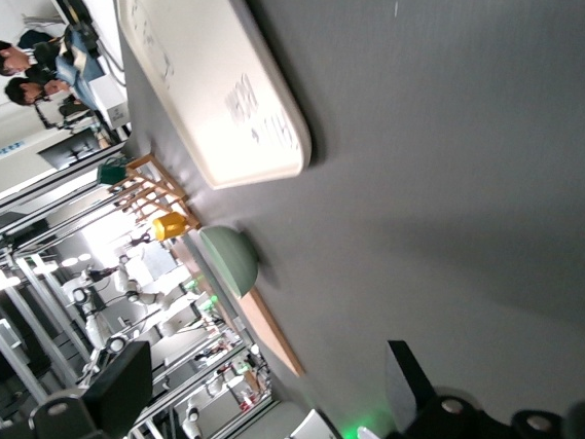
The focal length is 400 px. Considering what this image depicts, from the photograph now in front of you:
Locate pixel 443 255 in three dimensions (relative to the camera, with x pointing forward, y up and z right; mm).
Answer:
(214, -19, 81)

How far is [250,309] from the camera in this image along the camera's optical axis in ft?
3.128

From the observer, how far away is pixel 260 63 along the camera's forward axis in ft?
0.817

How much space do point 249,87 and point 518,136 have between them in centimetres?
21.4

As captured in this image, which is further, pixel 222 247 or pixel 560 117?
pixel 222 247

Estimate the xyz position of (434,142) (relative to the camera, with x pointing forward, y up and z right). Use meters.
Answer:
(0.175, 0.034, 0.062)

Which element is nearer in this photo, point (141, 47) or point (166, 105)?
point (141, 47)

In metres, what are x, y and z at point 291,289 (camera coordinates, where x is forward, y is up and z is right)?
(0.556, -0.097, -0.002)

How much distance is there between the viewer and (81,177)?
1422 mm

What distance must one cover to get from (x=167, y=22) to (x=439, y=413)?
0.410 metres

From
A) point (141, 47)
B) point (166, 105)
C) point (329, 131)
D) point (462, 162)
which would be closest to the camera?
point (462, 162)

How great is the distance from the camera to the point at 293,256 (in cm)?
46.1

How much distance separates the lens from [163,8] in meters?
0.374

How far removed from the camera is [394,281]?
279mm

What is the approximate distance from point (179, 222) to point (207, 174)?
1.739 feet

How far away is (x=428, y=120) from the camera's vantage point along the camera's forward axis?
0.560 feet

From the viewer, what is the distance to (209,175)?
58.1 centimetres

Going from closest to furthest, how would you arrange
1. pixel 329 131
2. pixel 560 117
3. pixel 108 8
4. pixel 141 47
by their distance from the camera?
pixel 560 117 → pixel 329 131 → pixel 141 47 → pixel 108 8

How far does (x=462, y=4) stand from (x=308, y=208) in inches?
8.79

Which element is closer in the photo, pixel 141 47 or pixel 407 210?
pixel 407 210

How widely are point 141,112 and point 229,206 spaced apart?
1.468ft

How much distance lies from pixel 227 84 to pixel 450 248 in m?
0.234

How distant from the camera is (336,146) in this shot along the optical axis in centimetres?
24.8
